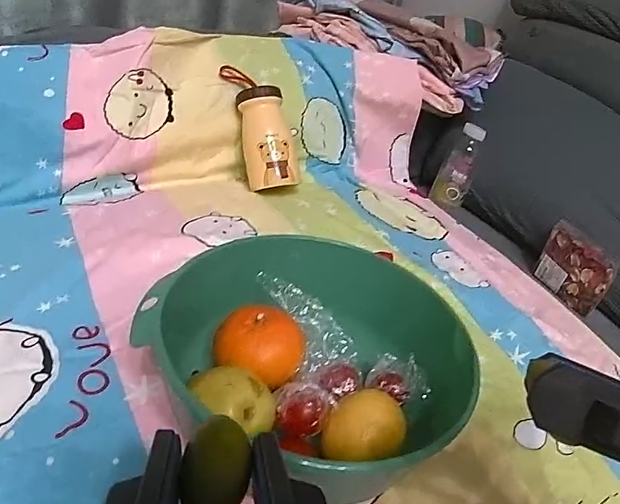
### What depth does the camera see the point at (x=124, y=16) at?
It's about 34.9 inches away.

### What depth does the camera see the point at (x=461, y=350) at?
It's about 11.6 inches away.

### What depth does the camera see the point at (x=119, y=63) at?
It's about 20.0 inches away.

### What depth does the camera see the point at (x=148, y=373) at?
It's about 11.9 inches away.

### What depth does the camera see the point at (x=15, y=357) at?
It's about 10.9 inches away.

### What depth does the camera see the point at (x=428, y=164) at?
It's about 36.1 inches away.

